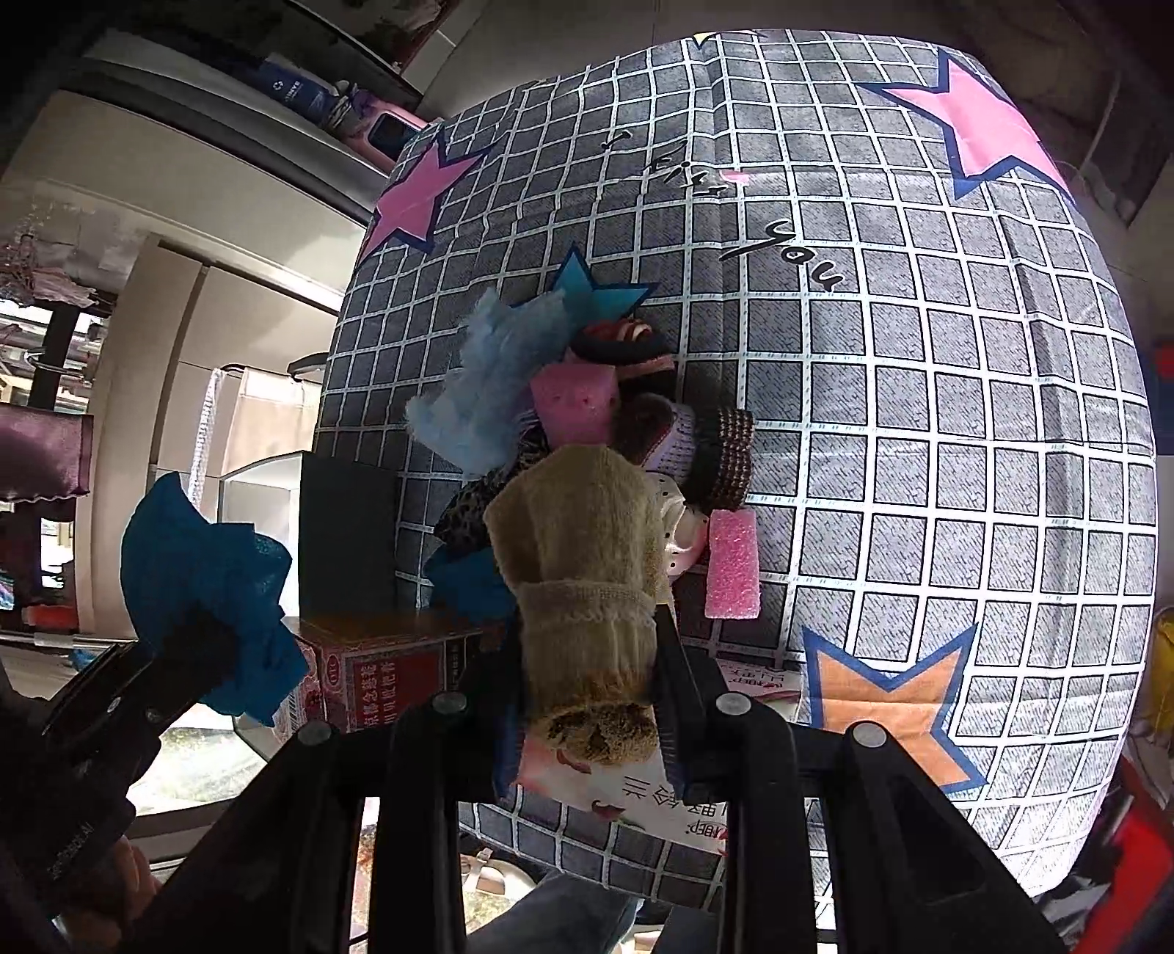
Lengthwise, the pink sponge located at <731, 584> comes in at around 4.4 cm.
The camera depth at the pink foam block located at <577, 398> is 23.2 cm.
The direct distance between the pink sponge located at <731, 584> and the pink foam block located at <577, 398> works out to 12.2 cm.
